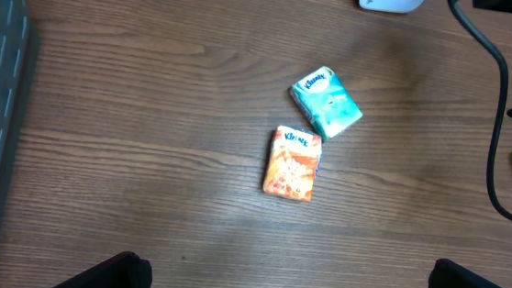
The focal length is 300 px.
What's the straight-line gap from fingertip to the teal tissue pack, in cm? Reply in plain English.
Answer:
Distance from the fingertips to the teal tissue pack: 27.0 centimetres.
What is the remaining forward travel for the fingers to reach the orange packet, in cm? Use a full sentence.
Answer:
The orange packet lies ahead of the gripper tips, along the gripper axis, by 22.1 centimetres.
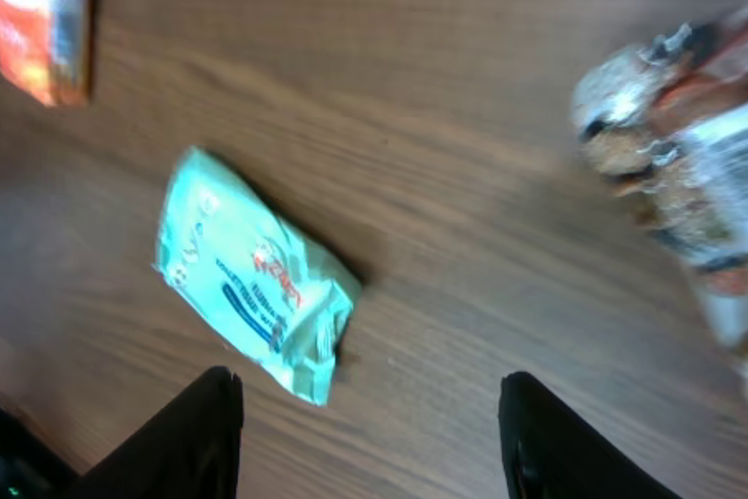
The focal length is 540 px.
What's the straight-line gap from fingertip to the green tissue pack at [268, 286], in cm? Reply in plain English.
Answer:
Distance from the fingertips to the green tissue pack at [268, 286]: 15.8 centimetres.
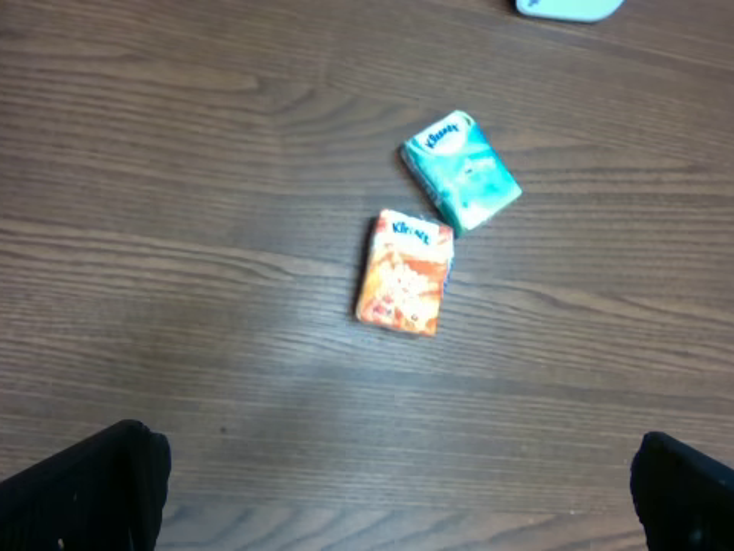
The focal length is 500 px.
What's the straight-line gap from fingertip to the orange packet, in cm? Tell me briefly.
Answer:
Distance from the fingertips to the orange packet: 22.8 centimetres.
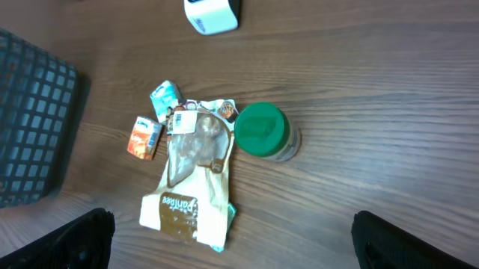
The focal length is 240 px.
What's the straight-line gap from fingertip to the green-lidded jar, in cm? Tell me briefly.
Answer:
Distance from the fingertips to the green-lidded jar: 19.5 centimetres.
